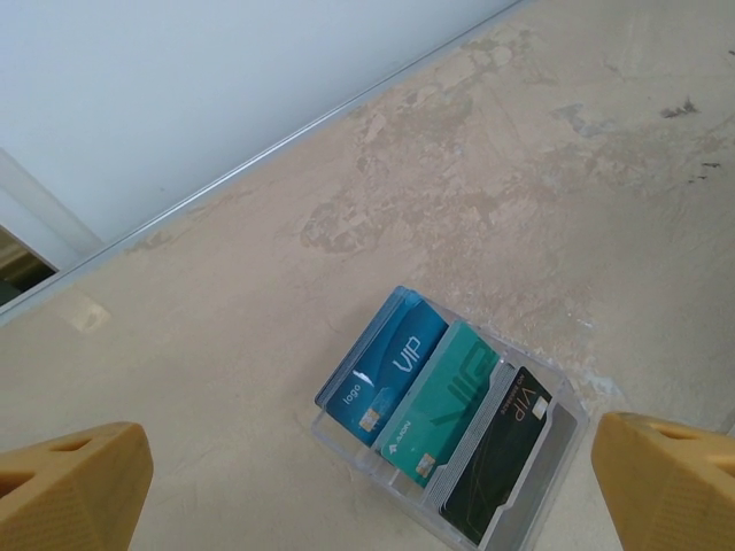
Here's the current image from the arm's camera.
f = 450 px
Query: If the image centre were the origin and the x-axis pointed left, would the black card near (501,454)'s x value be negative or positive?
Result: negative
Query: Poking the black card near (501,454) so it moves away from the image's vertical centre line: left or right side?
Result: left
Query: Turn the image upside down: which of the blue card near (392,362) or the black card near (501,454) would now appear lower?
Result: the blue card
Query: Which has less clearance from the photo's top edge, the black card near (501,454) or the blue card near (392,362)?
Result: the blue card
